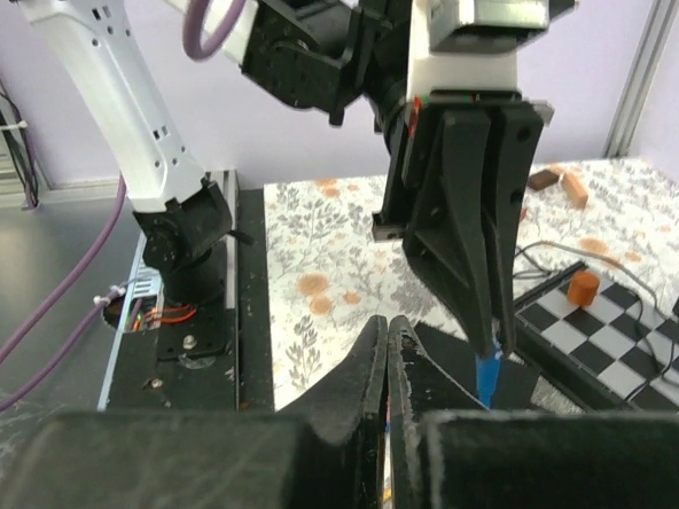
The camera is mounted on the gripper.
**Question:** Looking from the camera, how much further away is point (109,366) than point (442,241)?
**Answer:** About 27.2 cm

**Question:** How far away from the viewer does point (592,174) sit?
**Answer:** About 84.2 cm

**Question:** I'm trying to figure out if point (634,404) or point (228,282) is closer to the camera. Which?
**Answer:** Point (634,404)

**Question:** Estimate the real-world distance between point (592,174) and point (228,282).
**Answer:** About 64.6 cm

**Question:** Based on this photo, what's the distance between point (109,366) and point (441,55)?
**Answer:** About 47.3 cm

